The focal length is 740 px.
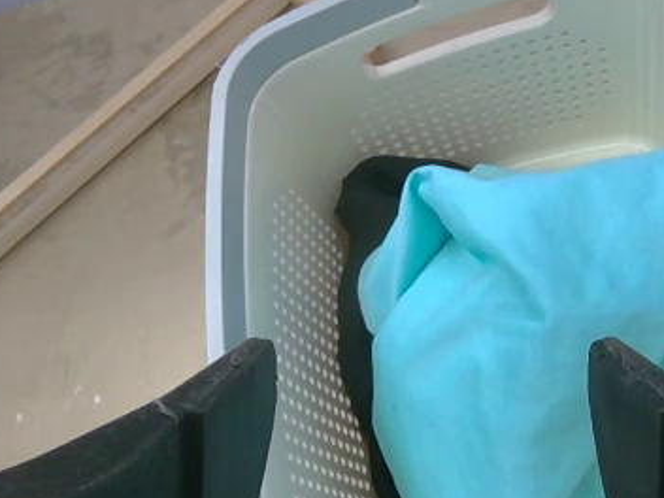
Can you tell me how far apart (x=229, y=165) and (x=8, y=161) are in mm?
448

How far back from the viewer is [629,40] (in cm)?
42.1

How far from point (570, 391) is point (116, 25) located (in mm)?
647

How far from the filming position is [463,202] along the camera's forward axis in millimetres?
350

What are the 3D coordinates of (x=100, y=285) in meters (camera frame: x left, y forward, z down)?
(0.189, 0.646, 0.031)

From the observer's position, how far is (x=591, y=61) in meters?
0.444

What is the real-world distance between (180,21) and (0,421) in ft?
1.319

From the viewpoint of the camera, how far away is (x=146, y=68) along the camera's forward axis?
67.6 centimetres

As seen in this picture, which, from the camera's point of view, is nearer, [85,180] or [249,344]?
[249,344]

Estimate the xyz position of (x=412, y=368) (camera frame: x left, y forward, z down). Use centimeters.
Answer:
(-4.0, 36.1, 5.9)

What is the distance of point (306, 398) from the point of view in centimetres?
40.1

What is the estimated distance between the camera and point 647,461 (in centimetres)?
10.1

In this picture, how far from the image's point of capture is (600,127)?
495mm

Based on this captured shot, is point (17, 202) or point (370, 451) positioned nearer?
point (370, 451)

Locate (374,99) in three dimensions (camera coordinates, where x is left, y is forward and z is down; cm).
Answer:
(-2.7, 45.7, -9.1)

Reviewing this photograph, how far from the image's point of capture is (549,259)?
0.318 m

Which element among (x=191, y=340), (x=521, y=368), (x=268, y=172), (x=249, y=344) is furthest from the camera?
(x=191, y=340)

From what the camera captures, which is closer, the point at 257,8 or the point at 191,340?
the point at 191,340

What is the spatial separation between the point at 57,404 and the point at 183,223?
17.3 centimetres

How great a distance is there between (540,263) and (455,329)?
5.6 centimetres

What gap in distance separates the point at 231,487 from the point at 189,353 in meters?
0.476

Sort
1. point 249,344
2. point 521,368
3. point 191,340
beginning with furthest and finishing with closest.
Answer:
point 191,340 > point 521,368 > point 249,344

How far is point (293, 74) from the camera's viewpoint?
42.9 cm
